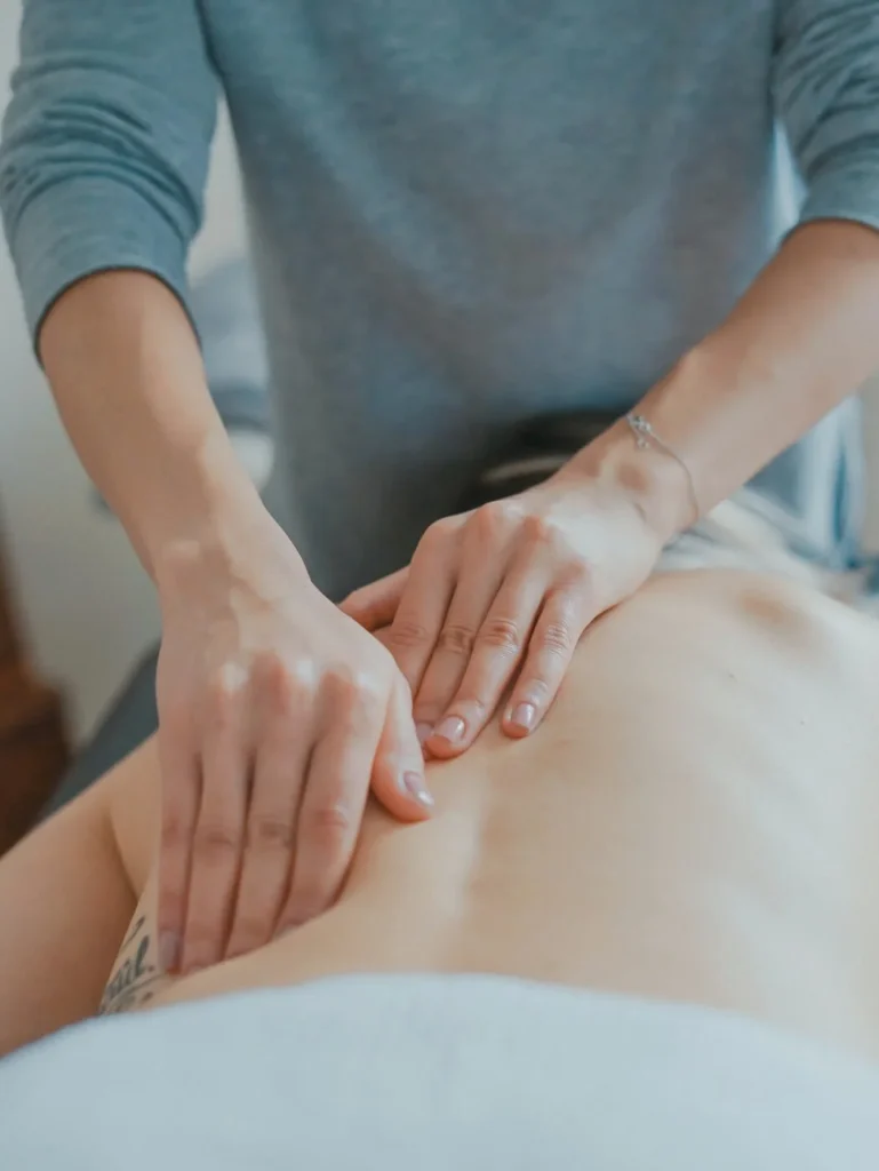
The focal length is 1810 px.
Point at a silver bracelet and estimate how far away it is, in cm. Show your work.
Location: (653, 438)
Edge pixels: (630, 411), (701, 515)
Apparent span = √((701 - 630)² + (515 - 411)²) = 126 px
Actual span ≈ 5.8 cm
Depth = focal length · actual span / apparent span = 1810 · 5.8 / 126 = 83.3 cm
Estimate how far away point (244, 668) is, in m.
0.698
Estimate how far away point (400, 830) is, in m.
0.683
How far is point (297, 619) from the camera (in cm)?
71.5
